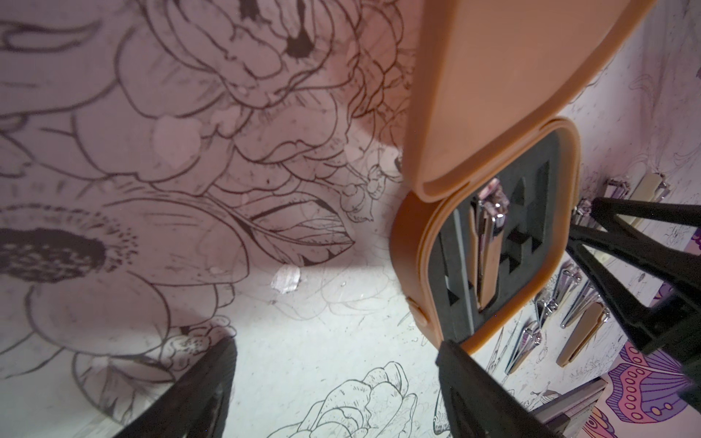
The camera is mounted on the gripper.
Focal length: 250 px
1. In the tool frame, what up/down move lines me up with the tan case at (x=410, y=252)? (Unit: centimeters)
up 3.0
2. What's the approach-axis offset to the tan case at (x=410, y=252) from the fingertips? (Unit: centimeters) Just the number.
2.1
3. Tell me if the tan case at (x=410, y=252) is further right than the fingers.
yep
